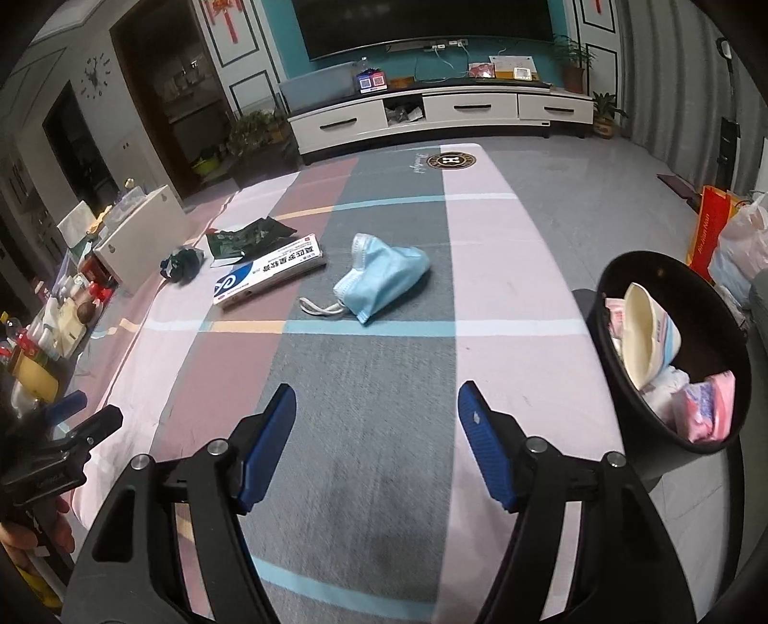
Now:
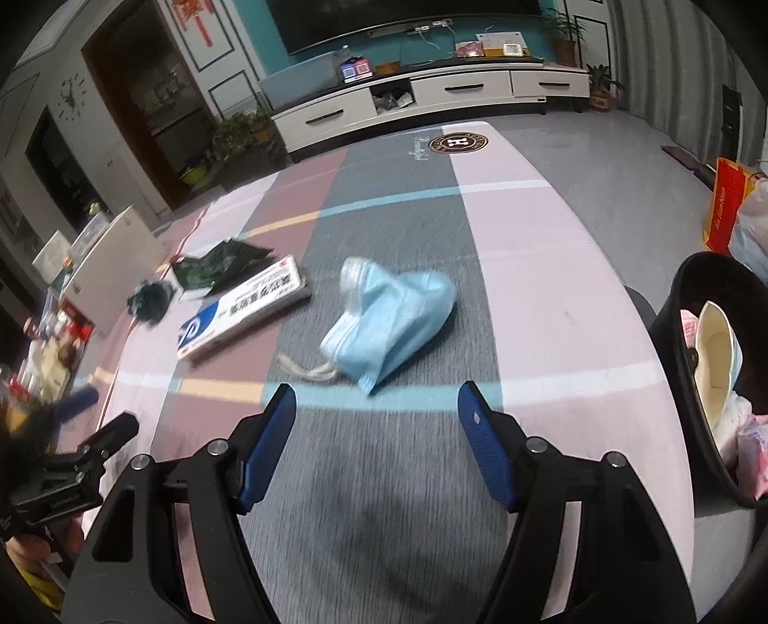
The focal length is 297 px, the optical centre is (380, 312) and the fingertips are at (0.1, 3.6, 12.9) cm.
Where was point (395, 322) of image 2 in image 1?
[385, 272]
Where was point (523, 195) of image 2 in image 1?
[494, 204]
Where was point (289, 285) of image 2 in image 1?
[311, 253]
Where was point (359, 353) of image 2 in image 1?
[360, 292]
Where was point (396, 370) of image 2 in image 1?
[384, 308]
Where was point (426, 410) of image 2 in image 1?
[402, 336]
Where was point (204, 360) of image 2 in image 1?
[233, 308]
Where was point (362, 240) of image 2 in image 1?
[367, 228]
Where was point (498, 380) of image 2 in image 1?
[454, 321]
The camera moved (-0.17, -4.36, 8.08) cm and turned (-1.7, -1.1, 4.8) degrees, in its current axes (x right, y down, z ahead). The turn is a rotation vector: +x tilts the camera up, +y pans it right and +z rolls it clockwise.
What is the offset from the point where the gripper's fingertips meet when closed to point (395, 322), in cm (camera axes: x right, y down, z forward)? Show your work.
Same point in image 1: (385, 272)
Lens distortion: small
With the camera's turn undone = (385, 272) rotated by (1.7, 1.1, -4.8) degrees = (387, 262)
Shift in y = 262 - 322 = -60 px
Pixels from centre = 262 - 312 = -50 px
Depth = (focal length × move down - pixels from centre × move ahead) / shift = (297 × (-4.36) - (-50) × 8.08) / (-60) = (-1294.92 - (-404)) / (-60) = -890.92 / (-60) = 14.8 cm
Right of the camera = (x - centre x) × depth / focal length = (395 - 380) × 14.8 / 297 = 0.7 cm
Down from the camera = (y - centre y) × depth / focal length = (322 - 312) × 14.8 / 297 = 0.5 cm
From the fingertips = (right, down, depth) - fingertips = (0.7, 0.5, 14.8) - (0.1, 3.6, 12.9) = (0.6, -3.1, 1.9) cm
Between the fingers? no
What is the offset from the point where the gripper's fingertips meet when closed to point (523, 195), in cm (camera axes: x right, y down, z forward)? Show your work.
Same point in image 1: (494, 204)
Lens distortion: too large to triangulate
Depth ≈ 24.1 cm
Right of the camera ≈ 13.6 cm
Down from the camera ≈ -11.0 cm
From the fingertips = (right, down, depth) - fingertips = (13.6, -11.0, 24.1) - (0.1, 3.6, 12.9) = (13.5, -14.6, 11.2) cm
Between the fingers? no
